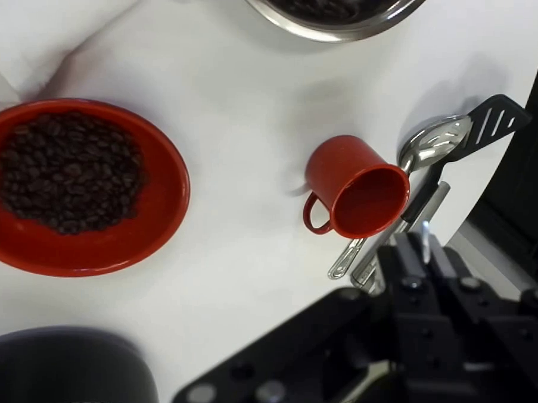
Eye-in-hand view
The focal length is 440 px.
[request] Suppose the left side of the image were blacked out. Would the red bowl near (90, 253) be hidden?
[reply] Yes
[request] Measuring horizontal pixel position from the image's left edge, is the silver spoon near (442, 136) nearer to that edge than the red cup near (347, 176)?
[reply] No
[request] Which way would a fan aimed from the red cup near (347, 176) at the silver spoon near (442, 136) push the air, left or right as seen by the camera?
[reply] Right
